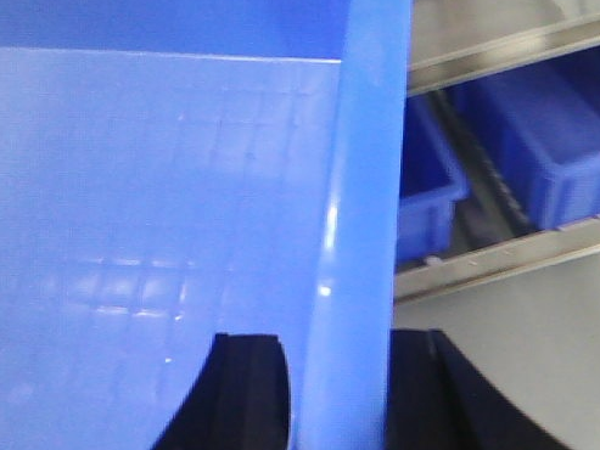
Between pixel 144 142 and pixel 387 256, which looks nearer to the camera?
pixel 387 256

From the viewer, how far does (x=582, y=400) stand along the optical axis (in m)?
0.97

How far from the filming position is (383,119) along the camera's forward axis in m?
0.14

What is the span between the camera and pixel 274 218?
30.3 centimetres

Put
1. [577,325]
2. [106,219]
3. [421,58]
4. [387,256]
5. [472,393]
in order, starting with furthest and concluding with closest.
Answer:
[577,325] → [421,58] → [106,219] → [387,256] → [472,393]

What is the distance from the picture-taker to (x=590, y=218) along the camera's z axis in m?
1.03

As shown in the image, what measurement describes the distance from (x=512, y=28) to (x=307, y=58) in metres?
0.25

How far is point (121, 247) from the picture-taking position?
0.29 m

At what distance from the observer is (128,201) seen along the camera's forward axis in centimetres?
30.3

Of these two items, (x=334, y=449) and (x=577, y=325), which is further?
(x=577, y=325)

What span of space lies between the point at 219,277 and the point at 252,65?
0.12 meters

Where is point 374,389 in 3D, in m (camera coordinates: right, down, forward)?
(0.013, 0.029, 0.106)

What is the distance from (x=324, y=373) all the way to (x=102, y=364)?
0.18 meters

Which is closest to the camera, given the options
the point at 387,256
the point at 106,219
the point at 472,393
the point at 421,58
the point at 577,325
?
the point at 472,393

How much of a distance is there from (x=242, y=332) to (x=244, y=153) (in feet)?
0.30

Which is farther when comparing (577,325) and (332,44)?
(577,325)

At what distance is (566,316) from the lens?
38.64 inches

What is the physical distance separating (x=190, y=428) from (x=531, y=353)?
3.385 feet

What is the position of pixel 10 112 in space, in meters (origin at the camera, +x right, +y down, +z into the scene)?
(-0.158, -0.062, 0.335)

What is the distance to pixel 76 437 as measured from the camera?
260mm

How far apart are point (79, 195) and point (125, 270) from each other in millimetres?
50

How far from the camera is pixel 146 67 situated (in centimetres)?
34.0

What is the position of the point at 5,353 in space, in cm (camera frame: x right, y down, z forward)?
(-13.0, 5.7, 27.3)
